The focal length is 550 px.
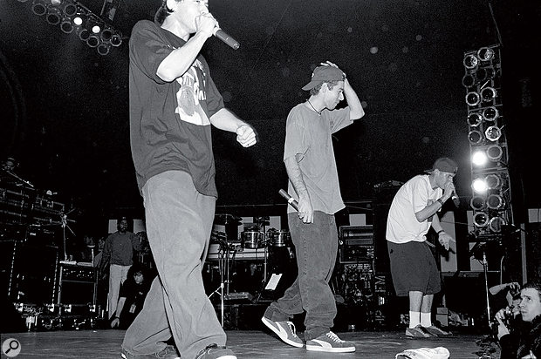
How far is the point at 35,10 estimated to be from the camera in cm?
781

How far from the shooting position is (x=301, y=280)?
135 inches

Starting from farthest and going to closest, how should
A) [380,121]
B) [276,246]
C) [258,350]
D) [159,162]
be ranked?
[380,121] > [276,246] > [258,350] > [159,162]

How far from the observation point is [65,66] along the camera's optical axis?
30.4 ft

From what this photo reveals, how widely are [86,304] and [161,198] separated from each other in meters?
8.60

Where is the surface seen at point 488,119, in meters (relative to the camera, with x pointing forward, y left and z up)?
(7.87, -3.13, 0.86)

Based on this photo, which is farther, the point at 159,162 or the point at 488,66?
the point at 488,66

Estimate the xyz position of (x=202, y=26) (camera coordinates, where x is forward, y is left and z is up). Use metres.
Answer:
(2.15, 0.27, 0.60)

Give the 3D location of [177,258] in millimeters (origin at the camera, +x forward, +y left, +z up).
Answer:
(2006, 340, -289)

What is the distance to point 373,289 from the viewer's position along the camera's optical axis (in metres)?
9.30

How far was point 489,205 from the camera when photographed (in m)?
7.66

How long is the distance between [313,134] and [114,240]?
6996mm

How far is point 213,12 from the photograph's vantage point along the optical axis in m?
8.22

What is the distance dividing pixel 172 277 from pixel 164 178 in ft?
1.23

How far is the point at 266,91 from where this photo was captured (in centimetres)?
1072

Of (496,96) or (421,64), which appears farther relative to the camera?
(421,64)

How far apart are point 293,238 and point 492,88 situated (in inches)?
218

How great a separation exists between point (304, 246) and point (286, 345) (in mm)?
824

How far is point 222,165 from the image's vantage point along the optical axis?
12.3 metres

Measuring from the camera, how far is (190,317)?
6.44 feet

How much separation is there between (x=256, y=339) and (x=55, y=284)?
5.61m

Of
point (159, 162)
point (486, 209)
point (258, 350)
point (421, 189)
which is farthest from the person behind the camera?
point (486, 209)
